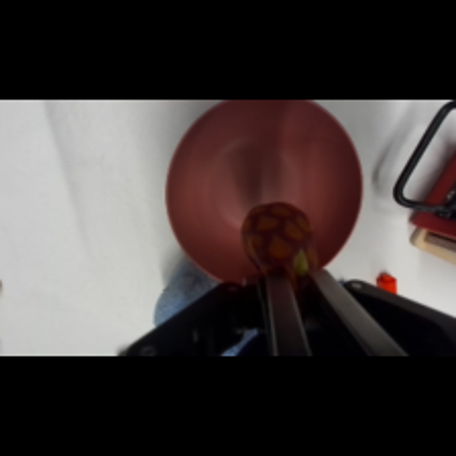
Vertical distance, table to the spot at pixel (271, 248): 16 centimetres.
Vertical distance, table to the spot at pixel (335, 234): 5 centimetres.
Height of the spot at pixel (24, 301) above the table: 0 centimetres.
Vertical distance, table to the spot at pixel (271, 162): 0 centimetres.
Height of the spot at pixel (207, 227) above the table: 2 centimetres.
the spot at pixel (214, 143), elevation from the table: 2 centimetres.
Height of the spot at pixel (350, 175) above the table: 5 centimetres.
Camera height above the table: 28 centimetres.
